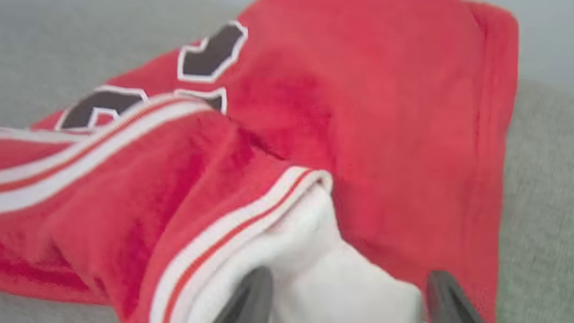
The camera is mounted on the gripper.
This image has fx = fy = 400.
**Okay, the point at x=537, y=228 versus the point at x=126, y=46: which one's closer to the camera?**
point at x=537, y=228

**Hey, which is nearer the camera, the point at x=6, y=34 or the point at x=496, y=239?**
point at x=496, y=239

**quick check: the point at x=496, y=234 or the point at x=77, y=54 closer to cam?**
point at x=496, y=234

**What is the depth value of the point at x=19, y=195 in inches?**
6.1

